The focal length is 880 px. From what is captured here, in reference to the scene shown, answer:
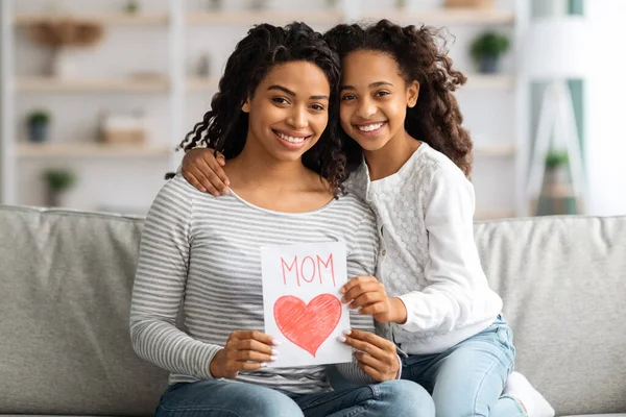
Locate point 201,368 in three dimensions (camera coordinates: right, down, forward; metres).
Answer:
(-0.20, 0.29, 1.60)

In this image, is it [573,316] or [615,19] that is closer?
[573,316]

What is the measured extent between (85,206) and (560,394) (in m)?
4.57

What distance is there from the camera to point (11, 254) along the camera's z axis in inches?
81.0

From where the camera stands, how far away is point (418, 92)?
1.99m

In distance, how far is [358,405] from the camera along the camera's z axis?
63.9 inches

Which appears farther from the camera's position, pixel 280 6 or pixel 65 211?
pixel 280 6

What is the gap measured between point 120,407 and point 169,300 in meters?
0.42

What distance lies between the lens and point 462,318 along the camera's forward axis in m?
1.79

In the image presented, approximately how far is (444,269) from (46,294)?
0.92m

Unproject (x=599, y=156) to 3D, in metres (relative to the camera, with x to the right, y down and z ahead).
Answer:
(1.76, -0.32, 5.43)

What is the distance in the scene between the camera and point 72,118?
20.0 ft

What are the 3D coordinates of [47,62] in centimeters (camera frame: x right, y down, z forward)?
(-184, -101, 611)

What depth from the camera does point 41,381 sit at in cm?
200

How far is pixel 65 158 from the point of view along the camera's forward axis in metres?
6.04

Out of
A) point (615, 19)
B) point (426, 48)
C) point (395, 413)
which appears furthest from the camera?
point (615, 19)

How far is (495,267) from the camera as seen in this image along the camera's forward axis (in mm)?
2104

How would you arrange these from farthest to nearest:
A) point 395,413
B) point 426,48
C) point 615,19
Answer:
point 615,19 → point 426,48 → point 395,413

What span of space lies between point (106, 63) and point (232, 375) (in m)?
4.85

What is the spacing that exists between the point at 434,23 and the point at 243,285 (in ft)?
14.5

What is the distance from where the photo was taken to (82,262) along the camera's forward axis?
6.79ft

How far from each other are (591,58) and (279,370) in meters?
3.94
